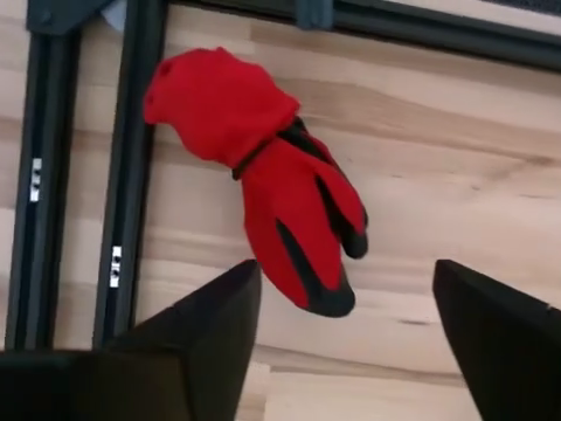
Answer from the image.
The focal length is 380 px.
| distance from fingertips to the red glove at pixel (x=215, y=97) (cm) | 14.2 |
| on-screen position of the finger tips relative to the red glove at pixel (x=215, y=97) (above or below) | below |
